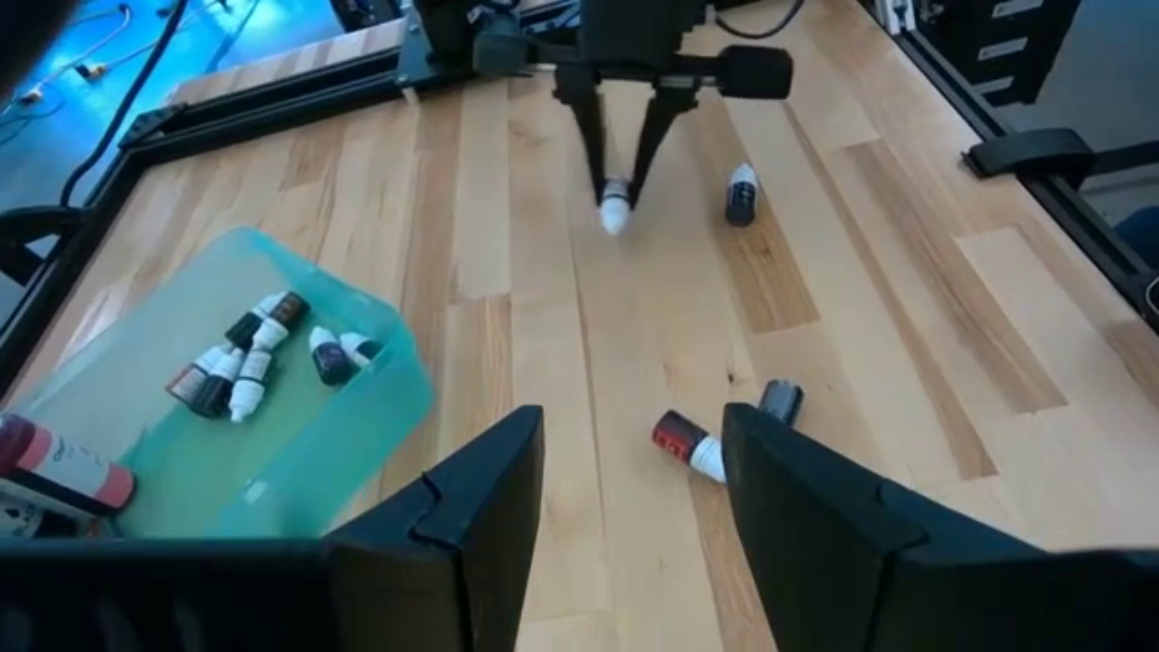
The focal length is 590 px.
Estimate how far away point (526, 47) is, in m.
0.337
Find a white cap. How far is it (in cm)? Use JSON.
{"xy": [613, 205], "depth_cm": 37.2}
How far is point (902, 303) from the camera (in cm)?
31.8
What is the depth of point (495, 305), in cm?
38.4
